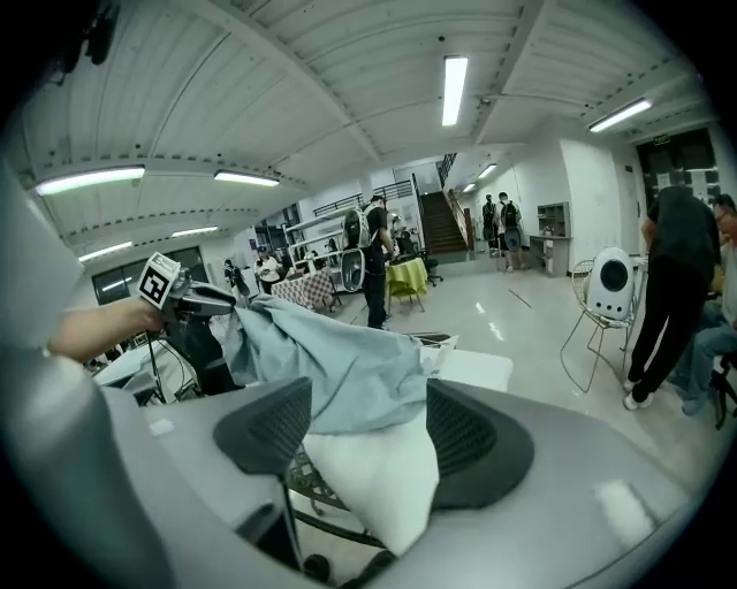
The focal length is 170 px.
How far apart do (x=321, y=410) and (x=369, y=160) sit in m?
4.347

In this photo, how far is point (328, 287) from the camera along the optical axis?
3.040m

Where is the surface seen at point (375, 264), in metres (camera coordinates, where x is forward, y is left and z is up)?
(1.811, -0.092, 0.321)

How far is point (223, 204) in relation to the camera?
3.120 m

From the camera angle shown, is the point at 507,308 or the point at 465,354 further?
the point at 507,308

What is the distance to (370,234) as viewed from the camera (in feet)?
5.747

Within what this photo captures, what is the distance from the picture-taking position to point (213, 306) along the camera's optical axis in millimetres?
277

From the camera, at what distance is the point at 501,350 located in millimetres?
1258

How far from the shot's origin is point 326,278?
299.5cm

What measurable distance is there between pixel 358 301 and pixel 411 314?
1.278 m

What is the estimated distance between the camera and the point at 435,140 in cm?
267.1

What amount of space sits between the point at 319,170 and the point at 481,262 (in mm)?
4106

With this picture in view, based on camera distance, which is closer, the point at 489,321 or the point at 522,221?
the point at 489,321

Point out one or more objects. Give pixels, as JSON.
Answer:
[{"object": "draped pillowcase", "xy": [335, 361]}]

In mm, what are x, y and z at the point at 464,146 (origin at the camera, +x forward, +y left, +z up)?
(2579, -1952, 2969)

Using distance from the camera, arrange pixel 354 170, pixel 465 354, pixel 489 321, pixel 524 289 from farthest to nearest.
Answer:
pixel 354 170
pixel 524 289
pixel 489 321
pixel 465 354

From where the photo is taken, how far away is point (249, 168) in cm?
230.6

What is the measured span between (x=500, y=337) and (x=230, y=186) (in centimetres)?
488.9
